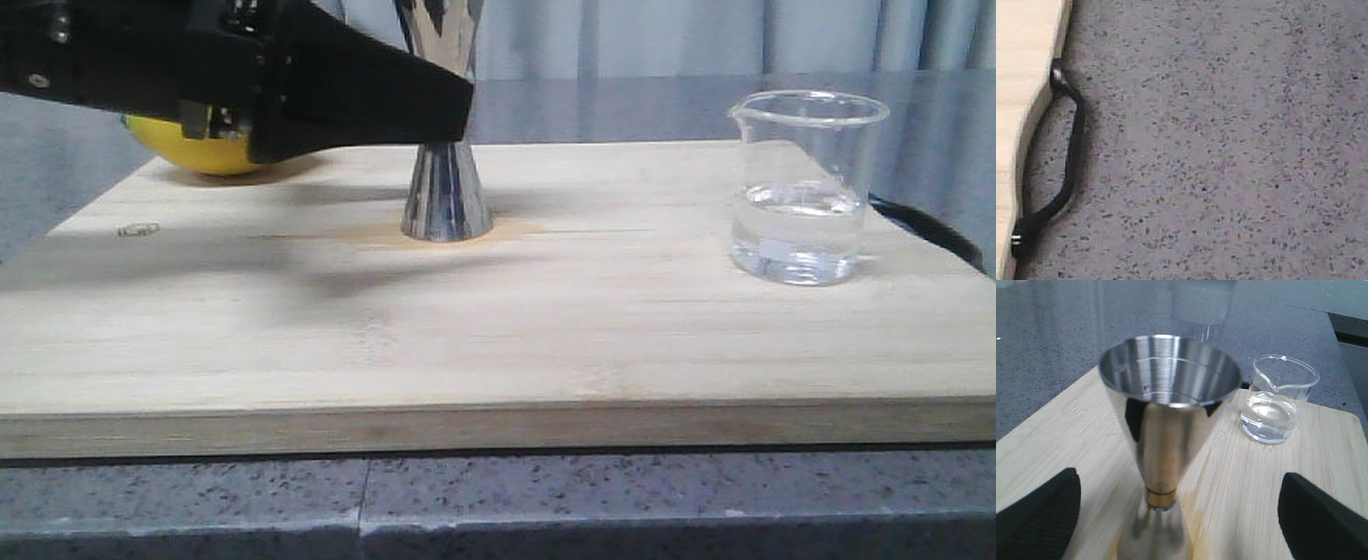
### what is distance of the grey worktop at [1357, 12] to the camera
40.8 centimeters

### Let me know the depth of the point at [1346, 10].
41.0 centimeters

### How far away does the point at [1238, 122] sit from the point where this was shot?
36.2 centimeters

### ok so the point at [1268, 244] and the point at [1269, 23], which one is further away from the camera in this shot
The point at [1269, 23]

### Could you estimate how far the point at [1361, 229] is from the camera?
32.0 centimeters

